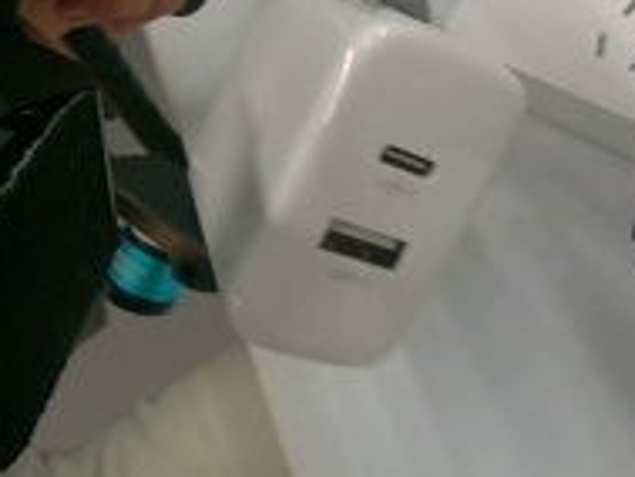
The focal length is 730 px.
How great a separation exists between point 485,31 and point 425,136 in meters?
0.145

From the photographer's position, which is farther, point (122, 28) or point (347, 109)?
point (122, 28)

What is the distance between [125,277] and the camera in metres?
0.137

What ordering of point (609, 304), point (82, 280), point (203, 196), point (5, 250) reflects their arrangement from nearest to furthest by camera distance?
1. point (5, 250)
2. point (82, 280)
3. point (203, 196)
4. point (609, 304)

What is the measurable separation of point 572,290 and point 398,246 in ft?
0.407

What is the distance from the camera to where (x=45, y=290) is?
9.0 cm

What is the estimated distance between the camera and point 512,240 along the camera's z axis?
0.223 metres

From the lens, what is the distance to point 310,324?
4.04 inches

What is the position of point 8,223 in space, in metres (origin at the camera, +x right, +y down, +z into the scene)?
(-0.034, -0.002, 0.081)

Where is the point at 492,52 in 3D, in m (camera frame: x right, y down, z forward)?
(0.053, -0.057, 0.217)

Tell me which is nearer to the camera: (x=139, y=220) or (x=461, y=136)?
(x=461, y=136)

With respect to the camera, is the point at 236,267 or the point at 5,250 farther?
the point at 236,267

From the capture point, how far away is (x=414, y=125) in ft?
0.297

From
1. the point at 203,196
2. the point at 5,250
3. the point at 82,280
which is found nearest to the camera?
the point at 5,250

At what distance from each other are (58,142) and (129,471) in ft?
1.189

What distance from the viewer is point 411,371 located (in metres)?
0.226

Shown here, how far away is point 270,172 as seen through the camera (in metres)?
0.097

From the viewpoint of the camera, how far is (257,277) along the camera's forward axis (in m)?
0.099

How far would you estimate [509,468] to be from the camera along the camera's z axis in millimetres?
198

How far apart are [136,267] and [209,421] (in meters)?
0.298

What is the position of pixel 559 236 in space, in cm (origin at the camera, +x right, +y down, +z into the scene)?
(7.0, -0.1, 21.4)
